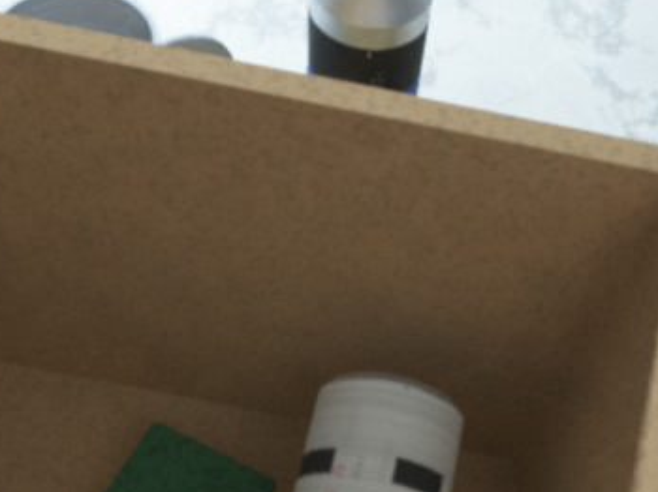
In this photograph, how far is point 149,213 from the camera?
31.9cm

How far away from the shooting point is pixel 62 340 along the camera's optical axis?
1.367 ft

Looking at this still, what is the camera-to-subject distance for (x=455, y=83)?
0.568 meters

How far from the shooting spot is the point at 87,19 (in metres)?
0.482

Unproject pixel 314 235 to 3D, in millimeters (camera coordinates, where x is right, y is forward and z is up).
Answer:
(-4, 309, 3)

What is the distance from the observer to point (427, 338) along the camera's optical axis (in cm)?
35.0

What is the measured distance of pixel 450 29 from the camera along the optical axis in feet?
1.951

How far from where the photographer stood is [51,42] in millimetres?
265

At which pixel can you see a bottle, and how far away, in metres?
(371, 0), 0.450 metres

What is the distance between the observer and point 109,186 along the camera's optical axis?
1.021ft

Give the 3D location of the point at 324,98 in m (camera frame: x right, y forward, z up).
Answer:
(-0.001, 0.258, 0.040)

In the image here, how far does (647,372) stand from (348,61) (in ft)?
0.901
